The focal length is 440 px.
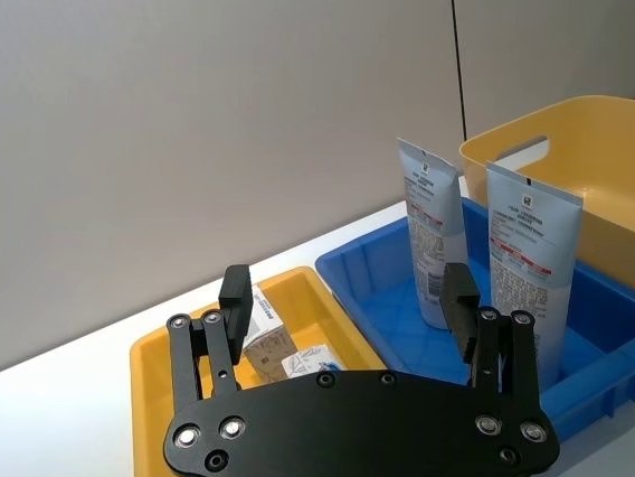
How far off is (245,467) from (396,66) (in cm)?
50.2

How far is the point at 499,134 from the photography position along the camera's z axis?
443mm

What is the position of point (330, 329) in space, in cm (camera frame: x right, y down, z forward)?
(1.2, 8.2, 39.7)

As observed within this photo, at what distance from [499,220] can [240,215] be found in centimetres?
34.0

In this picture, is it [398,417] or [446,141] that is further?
[446,141]

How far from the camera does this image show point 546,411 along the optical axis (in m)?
0.246

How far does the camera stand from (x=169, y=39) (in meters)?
0.430

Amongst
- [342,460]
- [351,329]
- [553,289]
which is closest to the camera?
[342,460]

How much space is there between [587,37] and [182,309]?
653 mm

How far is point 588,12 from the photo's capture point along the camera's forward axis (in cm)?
57.6

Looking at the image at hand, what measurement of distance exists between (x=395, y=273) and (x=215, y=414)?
1.182 feet

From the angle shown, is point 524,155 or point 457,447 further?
point 524,155

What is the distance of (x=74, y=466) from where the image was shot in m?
0.382

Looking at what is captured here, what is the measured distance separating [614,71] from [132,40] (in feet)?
2.211

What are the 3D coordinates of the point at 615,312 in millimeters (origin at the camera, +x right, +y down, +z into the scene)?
(220, 55, 315)

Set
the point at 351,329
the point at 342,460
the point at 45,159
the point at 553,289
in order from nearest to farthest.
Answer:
the point at 342,460, the point at 553,289, the point at 351,329, the point at 45,159

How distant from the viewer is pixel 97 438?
400mm

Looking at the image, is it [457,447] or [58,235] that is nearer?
[457,447]

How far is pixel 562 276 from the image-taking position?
258 millimetres

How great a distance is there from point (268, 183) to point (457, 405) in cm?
45.7

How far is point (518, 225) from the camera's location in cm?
27.1

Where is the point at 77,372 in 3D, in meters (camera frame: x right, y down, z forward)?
(-0.250, 0.139, 0.464)

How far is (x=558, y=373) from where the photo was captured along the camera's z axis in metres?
0.319
